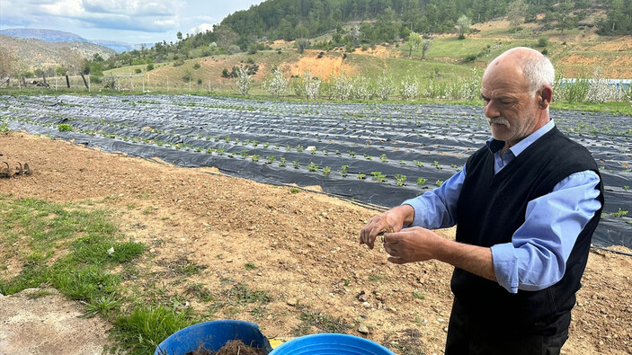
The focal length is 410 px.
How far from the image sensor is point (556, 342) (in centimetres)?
161

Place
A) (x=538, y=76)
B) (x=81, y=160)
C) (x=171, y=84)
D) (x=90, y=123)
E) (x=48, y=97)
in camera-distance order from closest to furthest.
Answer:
(x=538, y=76) → (x=81, y=160) → (x=90, y=123) → (x=48, y=97) → (x=171, y=84)

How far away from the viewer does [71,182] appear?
716 cm

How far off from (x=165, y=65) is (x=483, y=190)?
65.3 metres

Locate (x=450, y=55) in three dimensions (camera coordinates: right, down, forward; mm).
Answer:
(22871, -20736, 69000)

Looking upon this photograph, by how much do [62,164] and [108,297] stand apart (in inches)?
235

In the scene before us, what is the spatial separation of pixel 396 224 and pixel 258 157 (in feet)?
25.5

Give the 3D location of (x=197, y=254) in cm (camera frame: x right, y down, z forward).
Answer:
(-131, 85, 449)

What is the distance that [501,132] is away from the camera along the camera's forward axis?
5.41 ft

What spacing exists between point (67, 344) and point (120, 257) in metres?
1.45

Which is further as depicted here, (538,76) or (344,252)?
(344,252)

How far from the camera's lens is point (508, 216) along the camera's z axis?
5.19ft

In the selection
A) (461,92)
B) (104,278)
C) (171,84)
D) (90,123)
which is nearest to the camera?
(104,278)

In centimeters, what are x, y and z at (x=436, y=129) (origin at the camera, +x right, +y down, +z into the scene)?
(401, -159, 1355)

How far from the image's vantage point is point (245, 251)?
4.56m

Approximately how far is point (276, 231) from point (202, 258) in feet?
3.18

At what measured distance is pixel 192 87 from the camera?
5150 centimetres

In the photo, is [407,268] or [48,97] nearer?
[407,268]

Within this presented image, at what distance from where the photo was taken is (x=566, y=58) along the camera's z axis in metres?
56.9

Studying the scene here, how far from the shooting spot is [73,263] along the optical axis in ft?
13.9

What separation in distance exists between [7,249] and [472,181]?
5.13m

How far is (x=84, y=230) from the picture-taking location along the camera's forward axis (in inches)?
202

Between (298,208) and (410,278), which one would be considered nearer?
(410,278)
